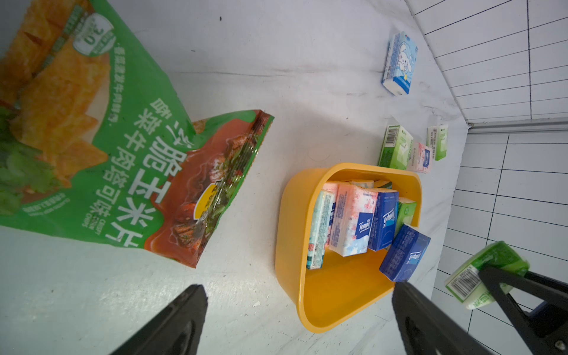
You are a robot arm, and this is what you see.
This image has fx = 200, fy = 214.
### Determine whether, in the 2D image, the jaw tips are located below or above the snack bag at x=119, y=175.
Below.

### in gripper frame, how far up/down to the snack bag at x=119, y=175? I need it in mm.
43 mm up.

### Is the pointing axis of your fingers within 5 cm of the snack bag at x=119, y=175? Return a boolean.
False

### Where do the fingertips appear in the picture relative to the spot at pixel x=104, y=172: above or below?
Below.

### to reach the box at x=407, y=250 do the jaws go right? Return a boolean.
True

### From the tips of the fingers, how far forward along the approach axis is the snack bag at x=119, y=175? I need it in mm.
30 mm.

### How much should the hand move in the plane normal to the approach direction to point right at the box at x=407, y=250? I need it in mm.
152 mm right, 114 mm down.

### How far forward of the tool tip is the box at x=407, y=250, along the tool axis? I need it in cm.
13.7 cm.

